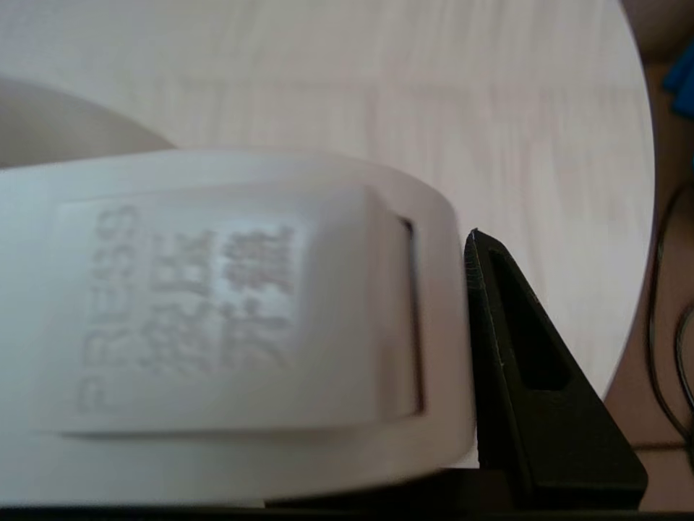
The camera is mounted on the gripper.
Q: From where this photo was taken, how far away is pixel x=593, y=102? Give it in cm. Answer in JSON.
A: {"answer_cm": 23.9}
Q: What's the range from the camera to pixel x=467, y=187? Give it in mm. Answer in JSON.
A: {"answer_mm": 241}
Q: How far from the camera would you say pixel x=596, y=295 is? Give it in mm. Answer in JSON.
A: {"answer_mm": 214}
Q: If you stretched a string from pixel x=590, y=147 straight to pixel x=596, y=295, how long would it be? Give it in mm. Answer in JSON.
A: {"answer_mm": 79}
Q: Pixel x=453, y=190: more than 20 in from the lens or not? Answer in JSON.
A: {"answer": false}
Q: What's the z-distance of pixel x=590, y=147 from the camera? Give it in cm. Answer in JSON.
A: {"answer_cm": 23.3}
